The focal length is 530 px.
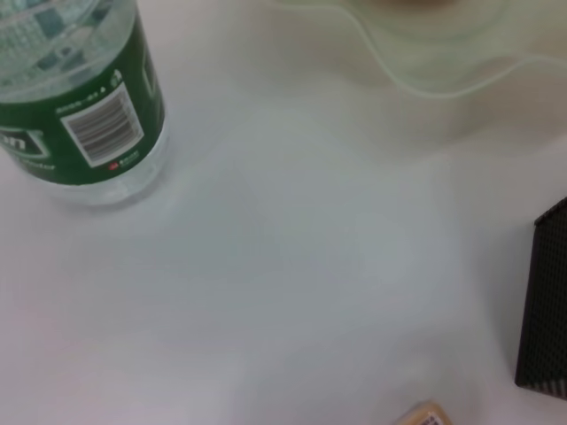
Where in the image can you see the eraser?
(426, 414)

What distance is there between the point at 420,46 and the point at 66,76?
0.562ft

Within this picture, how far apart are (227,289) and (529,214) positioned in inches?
5.13

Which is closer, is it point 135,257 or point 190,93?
point 135,257

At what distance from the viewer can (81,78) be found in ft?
0.472

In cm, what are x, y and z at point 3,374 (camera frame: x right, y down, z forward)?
(-10.1, 5.7, 19.0)

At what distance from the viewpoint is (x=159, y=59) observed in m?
0.244

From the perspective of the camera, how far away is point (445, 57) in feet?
0.833

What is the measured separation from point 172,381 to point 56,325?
47mm

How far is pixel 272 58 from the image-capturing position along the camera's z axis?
0.814ft

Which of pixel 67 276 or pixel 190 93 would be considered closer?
pixel 67 276

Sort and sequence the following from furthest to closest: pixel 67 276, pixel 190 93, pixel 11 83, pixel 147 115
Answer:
pixel 190 93 > pixel 67 276 > pixel 147 115 > pixel 11 83

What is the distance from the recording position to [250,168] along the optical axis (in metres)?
0.227

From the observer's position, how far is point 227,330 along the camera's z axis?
0.660ft

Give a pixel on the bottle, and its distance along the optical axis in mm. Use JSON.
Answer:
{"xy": [79, 107], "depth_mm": 151}

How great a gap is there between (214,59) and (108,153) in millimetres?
89

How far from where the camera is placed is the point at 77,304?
201mm

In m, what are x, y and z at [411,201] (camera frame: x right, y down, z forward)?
(0.051, -0.005, 0.227)

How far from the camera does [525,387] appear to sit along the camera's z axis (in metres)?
0.199
